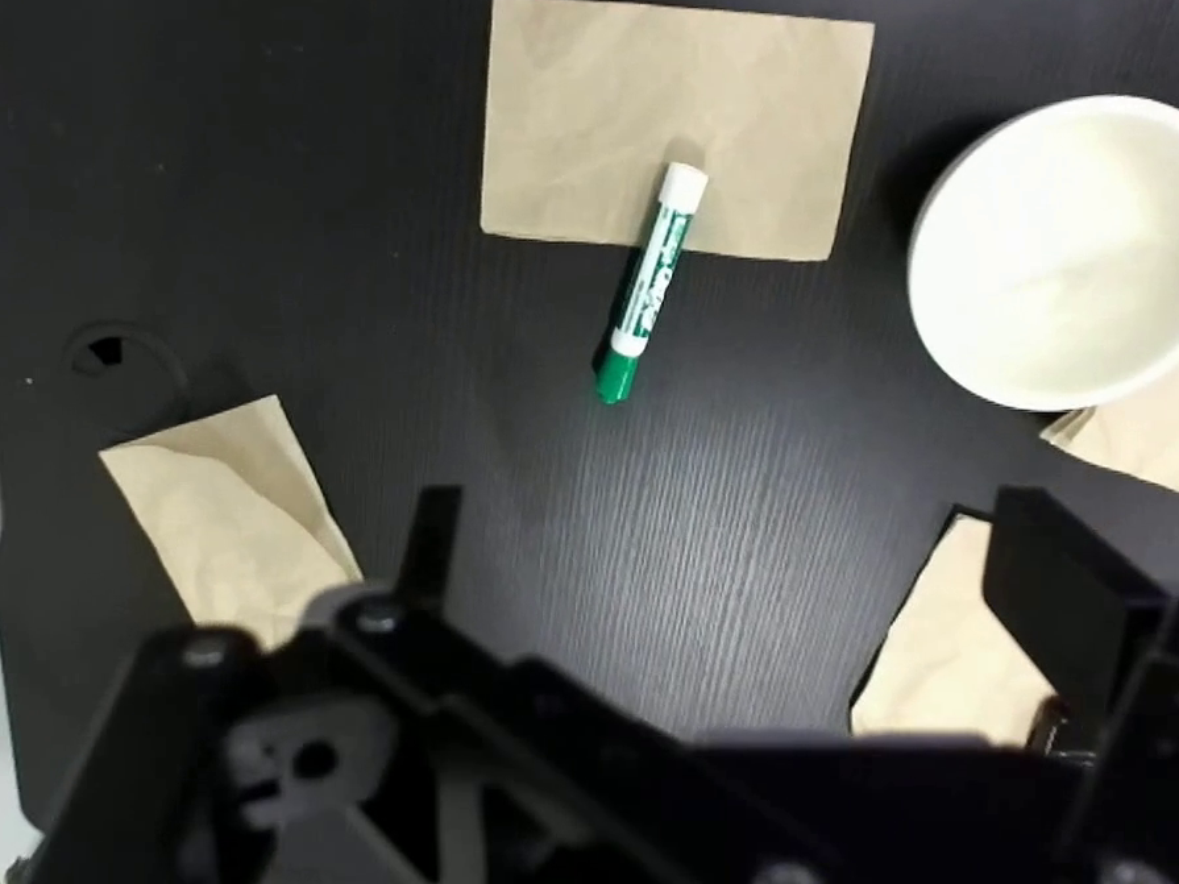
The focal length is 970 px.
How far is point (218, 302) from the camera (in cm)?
48.4
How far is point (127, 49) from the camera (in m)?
0.44
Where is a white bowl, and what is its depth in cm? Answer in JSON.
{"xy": [1082, 227], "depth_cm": 44.0}
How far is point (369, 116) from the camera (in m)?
0.44
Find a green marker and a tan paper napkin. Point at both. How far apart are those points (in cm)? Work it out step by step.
Green marker: at (684, 181), depth ≈ 43.1 cm
Tan paper napkin: at (215, 480), depth ≈ 51.7 cm
Gap in the image plane ≈ 27.6 cm
Depth gap = 51.7 - 43.1 = 8.6 cm
Straight-line distance = √(gap in the image plane² + depth gap²) = √(27.6² + 8.6²) = 28.9 cm
